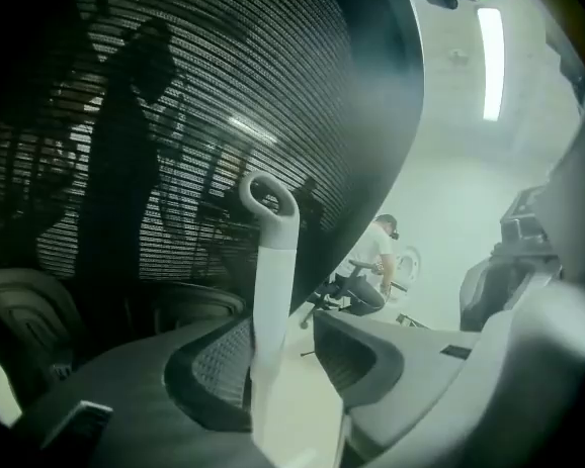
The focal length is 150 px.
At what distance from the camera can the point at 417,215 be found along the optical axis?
184.3 centimetres

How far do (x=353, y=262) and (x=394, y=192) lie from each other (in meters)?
1.652

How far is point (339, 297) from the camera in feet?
4.200

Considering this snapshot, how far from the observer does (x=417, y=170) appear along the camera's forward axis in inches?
73.56

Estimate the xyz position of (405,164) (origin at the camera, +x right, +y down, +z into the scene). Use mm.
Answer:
(1794, -1089, 2008)

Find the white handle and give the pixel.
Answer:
[269,281]

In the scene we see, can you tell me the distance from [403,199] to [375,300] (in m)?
1.622

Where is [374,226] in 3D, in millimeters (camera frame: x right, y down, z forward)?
(723, -61, 1260)

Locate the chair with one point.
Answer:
(216, 101)

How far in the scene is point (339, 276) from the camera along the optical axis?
134.6 cm

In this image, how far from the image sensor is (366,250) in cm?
124.0

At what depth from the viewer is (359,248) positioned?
1.266 metres

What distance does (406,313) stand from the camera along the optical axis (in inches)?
67.91

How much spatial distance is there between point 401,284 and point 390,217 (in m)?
0.873

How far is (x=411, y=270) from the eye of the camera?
157.4 cm

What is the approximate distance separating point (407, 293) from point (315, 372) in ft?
4.498
